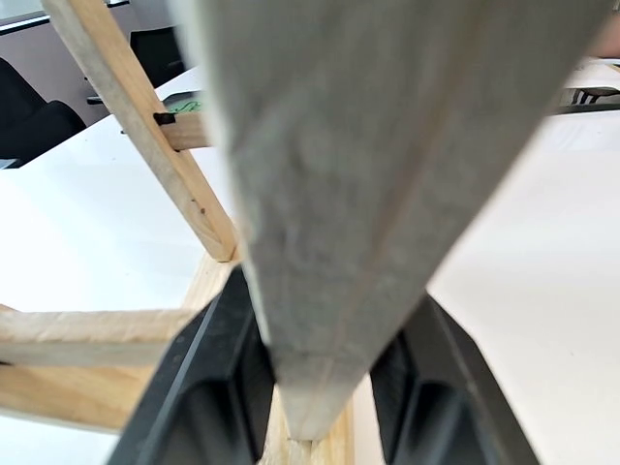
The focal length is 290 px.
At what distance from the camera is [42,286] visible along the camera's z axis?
12.17 inches

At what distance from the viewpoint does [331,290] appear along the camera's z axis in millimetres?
56

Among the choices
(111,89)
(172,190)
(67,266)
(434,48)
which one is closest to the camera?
(434,48)

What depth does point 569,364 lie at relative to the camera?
0.184 metres

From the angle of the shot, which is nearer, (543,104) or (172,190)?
(543,104)

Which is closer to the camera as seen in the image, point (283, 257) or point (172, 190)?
point (283, 257)

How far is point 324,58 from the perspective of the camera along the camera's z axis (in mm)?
33

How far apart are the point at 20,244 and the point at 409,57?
51.6cm

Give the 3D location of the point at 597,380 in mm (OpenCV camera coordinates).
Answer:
(172, 82, 176)

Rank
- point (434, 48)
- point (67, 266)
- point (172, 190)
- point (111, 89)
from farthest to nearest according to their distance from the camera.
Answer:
1. point (67, 266)
2. point (172, 190)
3. point (111, 89)
4. point (434, 48)

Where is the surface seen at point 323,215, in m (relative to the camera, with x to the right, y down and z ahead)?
(0.001, -0.005, 0.045)

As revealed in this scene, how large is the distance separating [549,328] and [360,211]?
0.228m

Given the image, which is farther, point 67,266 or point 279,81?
point 67,266

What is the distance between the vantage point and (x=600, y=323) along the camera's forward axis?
0.198m

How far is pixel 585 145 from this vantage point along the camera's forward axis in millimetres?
352

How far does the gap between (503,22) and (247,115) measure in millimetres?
31

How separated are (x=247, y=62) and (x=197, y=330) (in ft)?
0.173

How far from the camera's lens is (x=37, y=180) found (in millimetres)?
513

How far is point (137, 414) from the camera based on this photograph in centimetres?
5.4

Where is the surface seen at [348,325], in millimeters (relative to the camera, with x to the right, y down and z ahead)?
(7, 17, 63)

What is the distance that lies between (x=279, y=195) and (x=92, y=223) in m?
0.446

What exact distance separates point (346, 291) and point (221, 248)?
0.740 ft

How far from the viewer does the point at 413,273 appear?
53 mm
